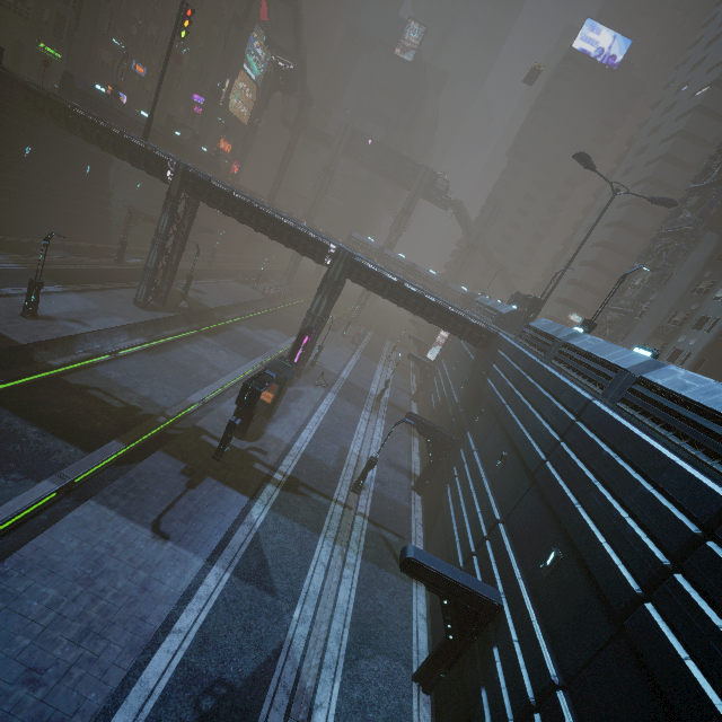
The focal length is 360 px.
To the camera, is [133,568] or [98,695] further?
[133,568]

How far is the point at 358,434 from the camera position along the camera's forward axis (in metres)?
28.5

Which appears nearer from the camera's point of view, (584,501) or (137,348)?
(584,501)

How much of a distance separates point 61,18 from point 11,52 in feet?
19.9

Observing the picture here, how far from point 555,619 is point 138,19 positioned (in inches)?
2612

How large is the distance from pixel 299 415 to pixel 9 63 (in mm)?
46045

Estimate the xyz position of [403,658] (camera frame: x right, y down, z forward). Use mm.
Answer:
(1641, 11528, 14000)

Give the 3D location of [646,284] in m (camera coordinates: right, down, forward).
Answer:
(27.38, -7.29, 34.56)

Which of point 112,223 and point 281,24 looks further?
point 281,24

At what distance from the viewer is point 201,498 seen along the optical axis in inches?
638

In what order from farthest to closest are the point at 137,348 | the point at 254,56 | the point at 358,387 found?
the point at 254,56 → the point at 358,387 → the point at 137,348

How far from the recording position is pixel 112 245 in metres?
41.1

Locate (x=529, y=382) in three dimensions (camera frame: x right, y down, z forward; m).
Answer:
(8.40, 1.10, 17.98)

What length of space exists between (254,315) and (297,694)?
39.8m

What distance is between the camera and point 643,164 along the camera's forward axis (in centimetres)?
5094

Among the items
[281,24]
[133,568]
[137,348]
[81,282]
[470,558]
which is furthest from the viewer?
[281,24]

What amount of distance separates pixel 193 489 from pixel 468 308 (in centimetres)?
3573

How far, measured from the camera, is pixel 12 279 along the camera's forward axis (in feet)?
81.9

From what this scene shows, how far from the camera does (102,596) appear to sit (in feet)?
36.8

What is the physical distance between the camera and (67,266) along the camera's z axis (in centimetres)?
3070

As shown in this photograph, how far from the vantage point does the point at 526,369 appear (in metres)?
19.1

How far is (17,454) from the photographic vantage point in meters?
15.2

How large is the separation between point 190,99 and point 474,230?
169 feet
